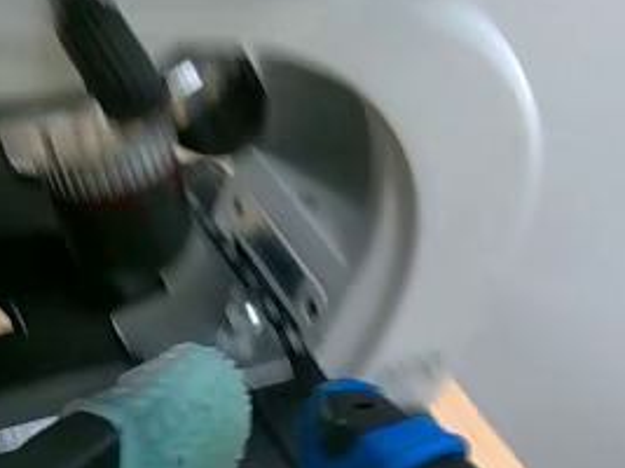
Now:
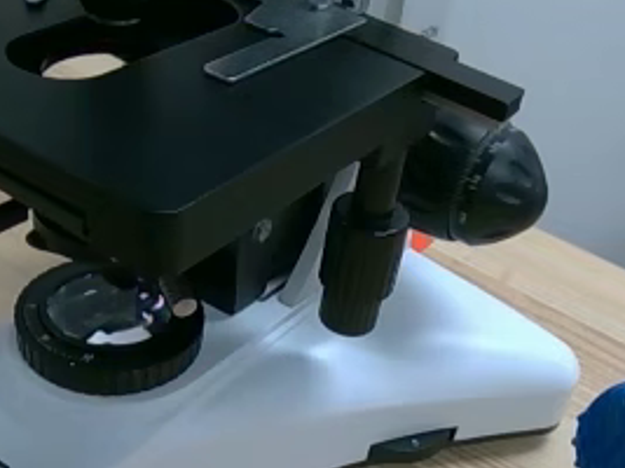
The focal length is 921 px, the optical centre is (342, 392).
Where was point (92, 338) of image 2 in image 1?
out of view
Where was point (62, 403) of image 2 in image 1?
out of view
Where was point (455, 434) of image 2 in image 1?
out of view
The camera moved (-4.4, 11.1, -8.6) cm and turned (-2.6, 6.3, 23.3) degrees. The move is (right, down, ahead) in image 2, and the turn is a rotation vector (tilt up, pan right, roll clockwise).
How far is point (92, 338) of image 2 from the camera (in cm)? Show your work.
Same point in image 1: out of view, so can't triangulate
Depth ≈ 30.8 cm
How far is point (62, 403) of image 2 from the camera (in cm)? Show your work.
Same point in image 1: out of view, so can't triangulate
Depth ≈ 30.8 cm
